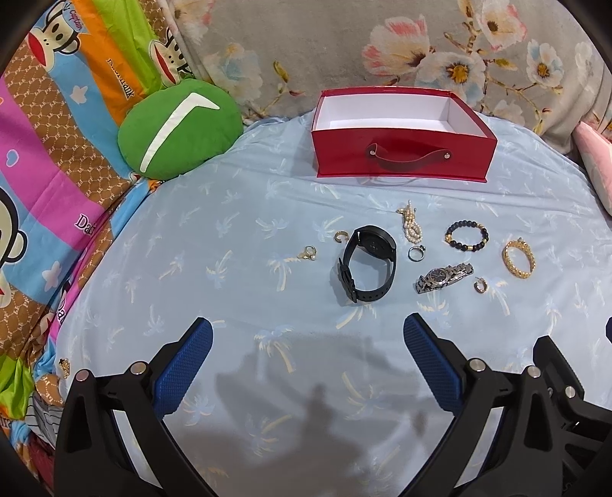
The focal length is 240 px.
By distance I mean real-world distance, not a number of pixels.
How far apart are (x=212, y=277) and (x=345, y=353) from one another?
0.632 feet

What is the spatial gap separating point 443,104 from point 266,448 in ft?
2.35

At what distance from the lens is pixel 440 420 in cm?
13.9

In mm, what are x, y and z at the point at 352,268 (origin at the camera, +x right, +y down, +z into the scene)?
(54, 24, 268)

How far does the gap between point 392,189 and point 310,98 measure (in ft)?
1.36

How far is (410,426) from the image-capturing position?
0.14 m

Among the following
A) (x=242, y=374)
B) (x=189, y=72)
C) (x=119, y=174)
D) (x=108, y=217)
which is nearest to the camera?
(x=242, y=374)

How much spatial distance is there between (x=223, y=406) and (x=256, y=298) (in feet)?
0.42

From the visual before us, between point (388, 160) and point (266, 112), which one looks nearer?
point (388, 160)

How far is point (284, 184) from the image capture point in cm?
39.8

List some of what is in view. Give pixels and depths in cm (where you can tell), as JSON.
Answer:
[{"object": "silver watch", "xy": [444, 277], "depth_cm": 22.8}, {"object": "gold bracelet", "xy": [518, 259]}, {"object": "open red box", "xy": [404, 155], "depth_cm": 34.3}, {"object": "black bead bracelet", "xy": [467, 236]}, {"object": "black watch", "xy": [367, 264], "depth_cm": 26.8}, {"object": "green round cushion", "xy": [178, 132], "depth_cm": 49.7}]

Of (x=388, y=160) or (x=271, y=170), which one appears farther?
(x=271, y=170)

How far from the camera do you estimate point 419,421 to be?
0.15m

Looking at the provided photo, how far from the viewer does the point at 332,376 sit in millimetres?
192

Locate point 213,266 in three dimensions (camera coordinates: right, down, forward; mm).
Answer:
(-127, 25, 305)

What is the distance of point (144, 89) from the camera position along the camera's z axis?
449mm

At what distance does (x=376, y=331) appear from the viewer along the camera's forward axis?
213 mm

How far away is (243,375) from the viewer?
202 millimetres
